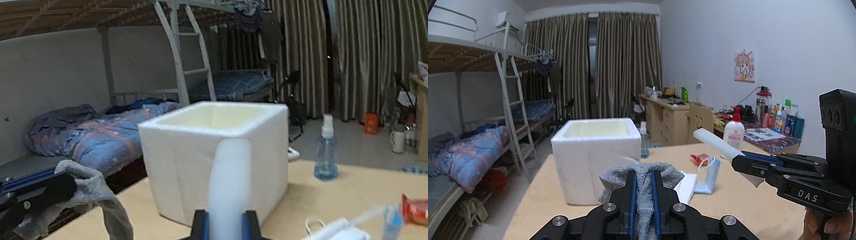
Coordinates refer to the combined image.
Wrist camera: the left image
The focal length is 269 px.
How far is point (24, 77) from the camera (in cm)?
170.4
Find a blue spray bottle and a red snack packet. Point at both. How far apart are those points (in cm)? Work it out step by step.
Blue spray bottle: pixel (327, 153), depth ~ 48.4 cm
Red snack packet: pixel (423, 212), depth ~ 31.6 cm
Difference across the image ~ 13.8 cm
Depth difference = 48.4 - 31.6 = 16.8 cm
Distance = sqrt(difference across the image**2 + depth difference**2) = sqrt(13.8**2 + 16.8**2) = 21.7 cm
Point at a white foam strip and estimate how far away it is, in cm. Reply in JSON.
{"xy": [229, 201], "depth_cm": 12.1}
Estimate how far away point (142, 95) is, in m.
2.401
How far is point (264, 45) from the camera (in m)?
3.269
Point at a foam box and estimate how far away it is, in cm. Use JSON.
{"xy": [180, 172], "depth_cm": 36.6}
